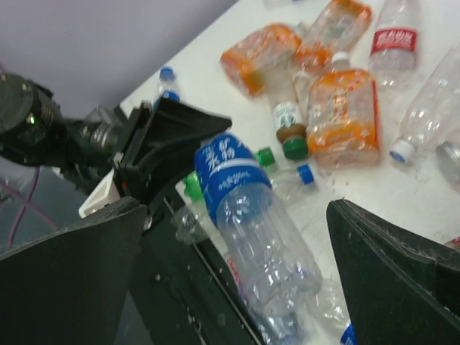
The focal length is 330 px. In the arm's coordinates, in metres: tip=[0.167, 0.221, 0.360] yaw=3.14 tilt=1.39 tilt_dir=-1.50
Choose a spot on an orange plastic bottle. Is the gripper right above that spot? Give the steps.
Orange plastic bottle: pixel (343, 135)
Where the gripper would land: (337, 294)
Offset right in the picture ≈ 0.046 m
Offset up in the picture ≈ 0.203 m
Picture right, in the arm's axes = (cos(yaw), sin(yaw)) = (cos(3.14), sin(3.14)) = (-1.000, 0.002)
Picture up, in the arm's axes = (-sin(yaw), cos(yaw)) = (-0.002, -1.000)
Move = offset right × picture right + offset up × picture up = 0.046 × (-1.000, 0.002) + 0.203 × (-0.002, -1.000) = (-0.046, -0.203) m
New position = tip + move = (0.167, 0.221) + (-0.046, -0.203) = (0.121, 0.018) m
Length of the move = √((-0.046)² + (-0.203)²) = 0.208 m
Lined up (within 0.02 m)? 0.208 ≥ 0.02, so no
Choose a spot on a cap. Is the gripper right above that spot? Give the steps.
Cap: pixel (454, 167)
Where the gripper would land: (337, 294)
Offset right in the picture ≈ 0.174 m
Offset up in the picture ≈ 0.141 m
Picture right, in the arm's axes = (cos(yaw), sin(yaw)) = (cos(3.14), sin(3.14)) = (-1.000, 0.002)
Picture up, in the arm's axes = (-sin(yaw), cos(yaw)) = (-0.002, -1.000)
Move = offset right × picture right + offset up × picture up = 0.174 × (-1.000, 0.002) + 0.141 × (-0.002, -1.000) = (-0.174, -0.141) m
New position = tip + move = (0.167, 0.221) + (-0.174, -0.141) = (-0.007, 0.080) m
Length of the move = √((-0.174)² + (-0.141)²) = 0.224 m
Lined up (within 0.02 m)? 0.224 ≥ 0.02, so no
